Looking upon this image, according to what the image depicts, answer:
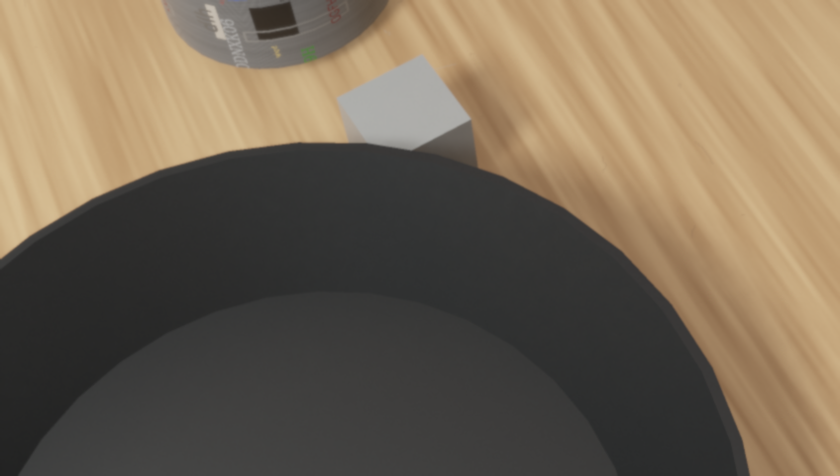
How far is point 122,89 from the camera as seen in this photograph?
0.49 m

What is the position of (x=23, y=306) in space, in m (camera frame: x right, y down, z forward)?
(-0.115, 0.020, 0.408)

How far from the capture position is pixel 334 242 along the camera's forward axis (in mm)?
425

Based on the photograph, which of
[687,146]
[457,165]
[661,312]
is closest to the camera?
[661,312]

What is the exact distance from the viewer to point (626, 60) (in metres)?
0.47

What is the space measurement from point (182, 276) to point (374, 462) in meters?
0.08

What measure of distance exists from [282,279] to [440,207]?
5.7 cm

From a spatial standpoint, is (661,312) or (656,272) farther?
(656,272)

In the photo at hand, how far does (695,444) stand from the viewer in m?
0.36

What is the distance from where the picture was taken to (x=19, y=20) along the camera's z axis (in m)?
0.52

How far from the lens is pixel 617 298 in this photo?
382 mm

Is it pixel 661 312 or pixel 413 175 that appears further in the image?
pixel 413 175

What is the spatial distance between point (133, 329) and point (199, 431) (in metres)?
0.04

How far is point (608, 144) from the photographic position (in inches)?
17.92

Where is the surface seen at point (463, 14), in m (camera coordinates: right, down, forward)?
(0.015, -0.078, 0.492)

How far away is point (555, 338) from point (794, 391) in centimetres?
7.0

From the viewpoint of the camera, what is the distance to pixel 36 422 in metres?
0.42

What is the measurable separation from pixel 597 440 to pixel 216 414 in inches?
4.40

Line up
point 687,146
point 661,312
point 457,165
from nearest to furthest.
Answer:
1. point 661,312
2. point 457,165
3. point 687,146

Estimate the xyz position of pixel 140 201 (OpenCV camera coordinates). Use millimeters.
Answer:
(-82, -11, 414)

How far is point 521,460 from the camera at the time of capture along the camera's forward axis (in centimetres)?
39.6

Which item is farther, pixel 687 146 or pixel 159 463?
pixel 687 146

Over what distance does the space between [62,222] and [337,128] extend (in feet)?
0.34
